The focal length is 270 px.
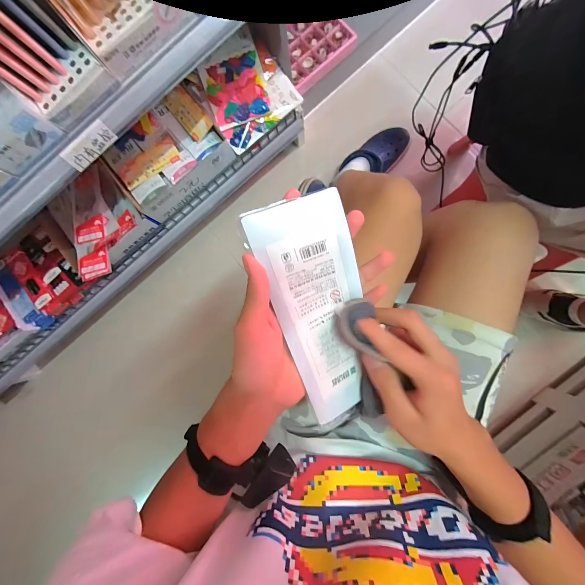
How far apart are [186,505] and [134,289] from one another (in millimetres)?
847

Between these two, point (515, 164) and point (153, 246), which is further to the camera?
point (153, 246)

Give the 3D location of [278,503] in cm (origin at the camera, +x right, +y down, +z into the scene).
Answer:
(-1.5, 22.5, 29.3)

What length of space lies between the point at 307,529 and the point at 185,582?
121 mm

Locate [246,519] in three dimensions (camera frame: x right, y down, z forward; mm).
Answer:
(-47, 231, 280)

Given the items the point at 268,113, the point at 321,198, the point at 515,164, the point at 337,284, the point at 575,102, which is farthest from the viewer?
the point at 268,113

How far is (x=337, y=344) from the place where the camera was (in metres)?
0.264

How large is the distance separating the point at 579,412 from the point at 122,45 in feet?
3.953

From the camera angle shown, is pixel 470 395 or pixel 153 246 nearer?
pixel 470 395

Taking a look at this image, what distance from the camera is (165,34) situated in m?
0.436

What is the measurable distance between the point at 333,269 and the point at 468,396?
0.281 metres

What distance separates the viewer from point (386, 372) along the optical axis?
24.9 cm

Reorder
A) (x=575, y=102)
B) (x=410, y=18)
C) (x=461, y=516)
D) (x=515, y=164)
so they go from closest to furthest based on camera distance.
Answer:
(x=461, y=516)
(x=575, y=102)
(x=515, y=164)
(x=410, y=18)

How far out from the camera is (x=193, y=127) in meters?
0.662

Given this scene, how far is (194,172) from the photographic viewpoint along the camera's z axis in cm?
66.7

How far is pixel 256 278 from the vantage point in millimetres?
219

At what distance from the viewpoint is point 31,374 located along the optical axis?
2.838ft

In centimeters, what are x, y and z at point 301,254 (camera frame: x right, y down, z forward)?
(0.7, -3.1, 22.7)

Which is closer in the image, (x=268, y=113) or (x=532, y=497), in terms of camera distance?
(x=532, y=497)

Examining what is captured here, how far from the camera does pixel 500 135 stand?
440 mm

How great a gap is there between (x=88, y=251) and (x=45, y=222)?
156mm

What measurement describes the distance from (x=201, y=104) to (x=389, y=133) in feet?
1.748

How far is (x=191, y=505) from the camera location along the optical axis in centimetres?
28.0
